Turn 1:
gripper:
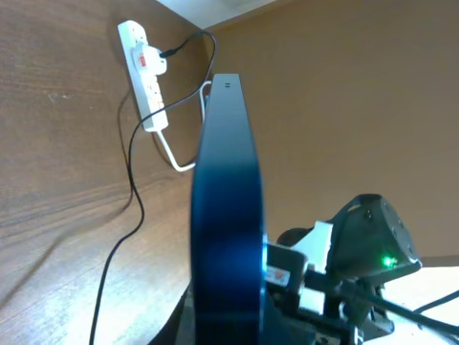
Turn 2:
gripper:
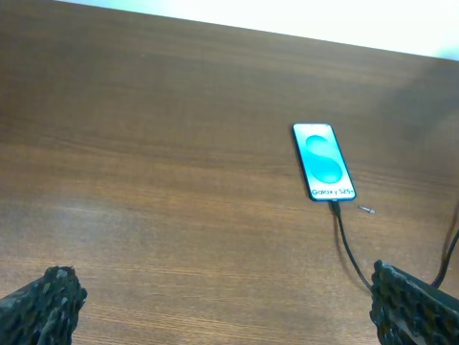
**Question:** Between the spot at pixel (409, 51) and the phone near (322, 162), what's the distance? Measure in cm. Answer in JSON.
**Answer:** {"estimate_cm": 47.7}

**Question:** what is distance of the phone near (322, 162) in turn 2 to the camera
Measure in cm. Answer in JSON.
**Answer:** {"estimate_cm": 51.4}

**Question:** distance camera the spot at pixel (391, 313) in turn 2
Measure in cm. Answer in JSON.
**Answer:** {"estimate_cm": 8.6}

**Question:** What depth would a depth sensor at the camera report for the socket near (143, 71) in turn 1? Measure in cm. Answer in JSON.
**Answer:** {"estimate_cm": 55.9}

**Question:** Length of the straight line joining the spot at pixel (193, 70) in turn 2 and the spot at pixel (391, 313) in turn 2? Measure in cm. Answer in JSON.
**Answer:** {"estimate_cm": 59.9}

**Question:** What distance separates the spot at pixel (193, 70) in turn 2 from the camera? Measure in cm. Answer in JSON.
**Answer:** {"estimate_cm": 62.1}

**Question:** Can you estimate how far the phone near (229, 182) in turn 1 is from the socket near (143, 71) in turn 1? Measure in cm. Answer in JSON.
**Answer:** {"estimate_cm": 55.2}

